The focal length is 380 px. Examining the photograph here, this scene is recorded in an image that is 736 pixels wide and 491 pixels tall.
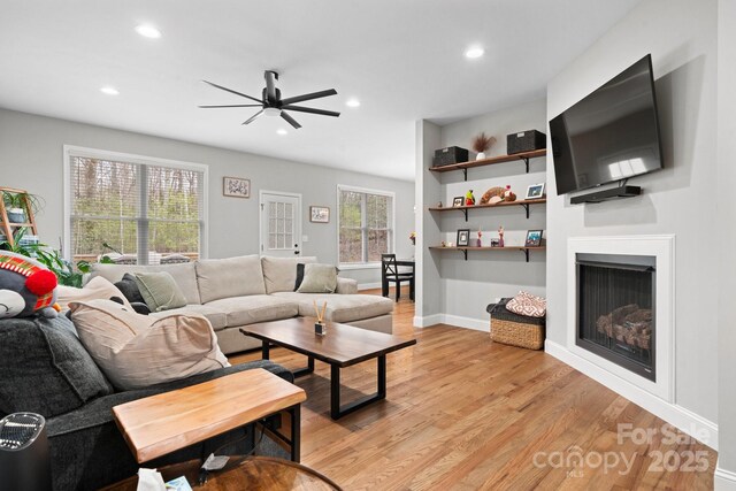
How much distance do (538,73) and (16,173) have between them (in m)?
5.81

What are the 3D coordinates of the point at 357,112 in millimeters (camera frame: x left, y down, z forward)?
(132, -1617, 4648)

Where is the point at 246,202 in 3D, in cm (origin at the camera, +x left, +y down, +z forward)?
(210, -74, 664)

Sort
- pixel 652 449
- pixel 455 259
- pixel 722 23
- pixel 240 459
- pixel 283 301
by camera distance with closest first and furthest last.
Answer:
pixel 240 459
pixel 722 23
pixel 652 449
pixel 283 301
pixel 455 259

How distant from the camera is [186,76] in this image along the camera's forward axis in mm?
3604

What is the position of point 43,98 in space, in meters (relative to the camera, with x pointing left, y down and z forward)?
(3.47, -1.57, 4.10)

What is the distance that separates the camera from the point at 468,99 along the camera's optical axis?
424 cm

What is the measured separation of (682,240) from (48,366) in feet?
9.81

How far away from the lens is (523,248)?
4.09 metres

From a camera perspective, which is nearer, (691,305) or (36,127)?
(691,305)

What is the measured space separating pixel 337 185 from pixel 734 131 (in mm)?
6905

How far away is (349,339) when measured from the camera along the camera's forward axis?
2.66 m

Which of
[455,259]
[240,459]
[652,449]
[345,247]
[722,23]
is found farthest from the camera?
[345,247]

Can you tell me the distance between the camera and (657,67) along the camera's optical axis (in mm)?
2441

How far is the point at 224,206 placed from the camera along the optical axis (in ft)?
20.9

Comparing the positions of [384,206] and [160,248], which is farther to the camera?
[384,206]

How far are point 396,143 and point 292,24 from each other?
3439 mm

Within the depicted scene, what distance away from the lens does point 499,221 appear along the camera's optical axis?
4.56 meters

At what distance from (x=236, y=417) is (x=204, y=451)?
0.26 meters

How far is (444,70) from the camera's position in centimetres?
353

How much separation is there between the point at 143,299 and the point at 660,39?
448cm

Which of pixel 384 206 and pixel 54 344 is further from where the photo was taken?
pixel 384 206

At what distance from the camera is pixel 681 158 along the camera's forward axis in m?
2.26
